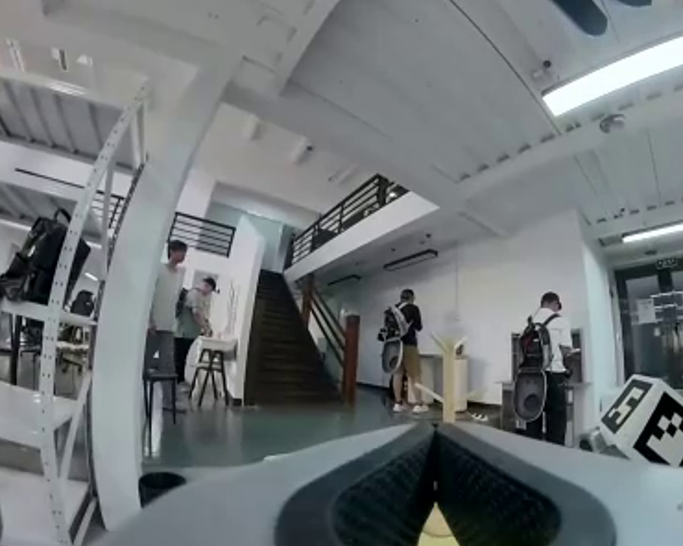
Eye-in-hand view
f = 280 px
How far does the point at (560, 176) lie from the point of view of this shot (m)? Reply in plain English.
Estimated at 2.43 m.
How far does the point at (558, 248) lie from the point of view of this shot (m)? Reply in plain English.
Estimated at 2.93 m.
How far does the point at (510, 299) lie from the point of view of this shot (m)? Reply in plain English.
Estimated at 3.40 m.
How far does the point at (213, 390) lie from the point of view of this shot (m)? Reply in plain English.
Estimated at 3.94 m.
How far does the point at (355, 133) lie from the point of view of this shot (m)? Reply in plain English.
Estimated at 2.43 m.
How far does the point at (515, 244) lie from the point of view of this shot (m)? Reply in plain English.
Estimated at 3.51 m.
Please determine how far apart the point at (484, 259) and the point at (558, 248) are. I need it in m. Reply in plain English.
Around 1.20 m.
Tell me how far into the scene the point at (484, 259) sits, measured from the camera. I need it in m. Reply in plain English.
Depth: 3.94 m.
